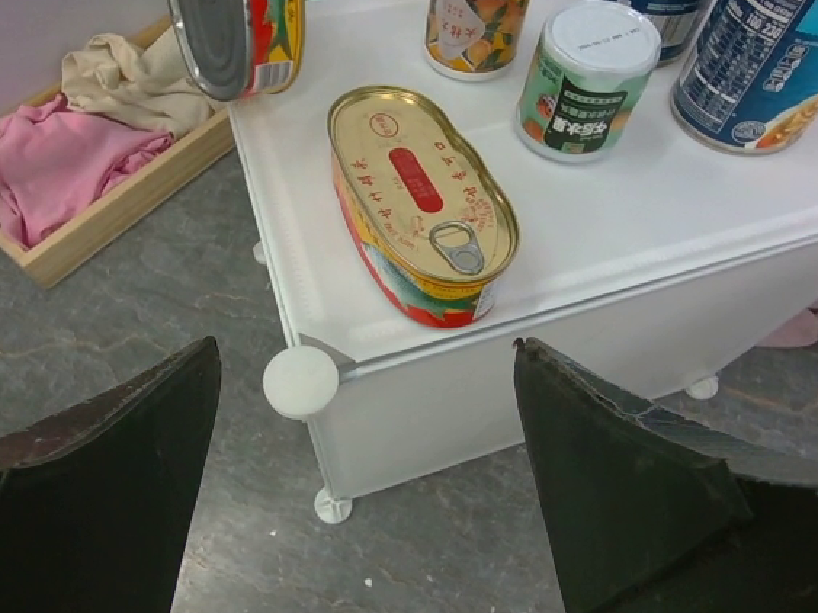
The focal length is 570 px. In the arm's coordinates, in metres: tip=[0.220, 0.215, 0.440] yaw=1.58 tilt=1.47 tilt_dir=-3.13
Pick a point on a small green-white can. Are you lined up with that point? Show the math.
Small green-white can: pixel (596, 55)
Spot straight below the gripper: (374, 571)
Gap right in the image ≈ 0.124 m
Gap up in the image ≈ 0.206 m
Image right, in the arm's axes = (cos(yaw), sin(yaw)) = (cos(1.58), sin(1.58)) = (-0.009, 1.000)
Image up, in the arm's axes = (-sin(yaw), cos(yaw)) = (-1.000, -0.009)
Move = gap right * image right + gap up * image up = 0.124 * (-0.009, 1.000) + 0.206 * (-1.000, -0.009) = (-0.207, 0.122) m
Target = tip + move = (0.220, 0.215) + (-0.207, 0.122) = (0.013, 0.337) m
Length of the move = sqrt((-0.207)^2 + 0.122^2) = 0.240 m
Lined up (within 0.02 m)? 0.240 >= 0.02, so no
